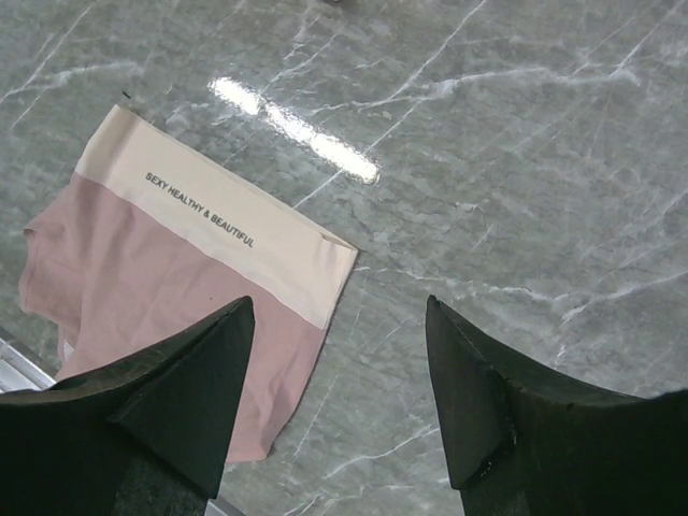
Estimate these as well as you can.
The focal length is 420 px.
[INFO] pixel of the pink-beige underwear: 161,301
